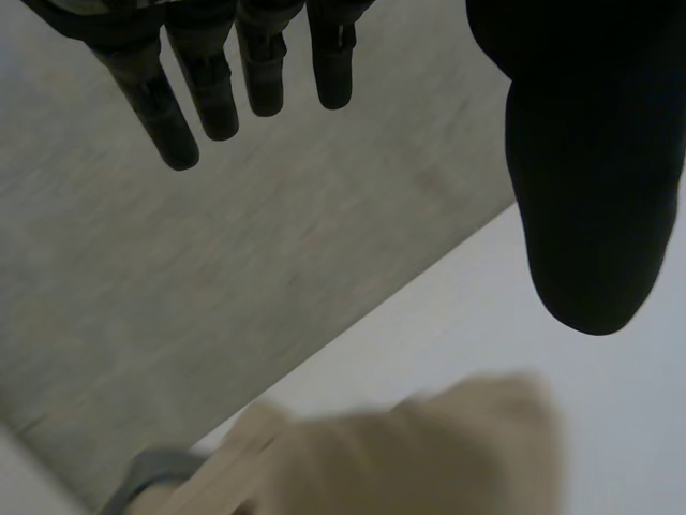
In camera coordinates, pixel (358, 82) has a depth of 56 centimetres.
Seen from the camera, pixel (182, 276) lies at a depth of 51 centimetres.
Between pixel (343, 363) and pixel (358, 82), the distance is 37 centimetres.
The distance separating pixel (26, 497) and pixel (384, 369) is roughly 39 centimetres.
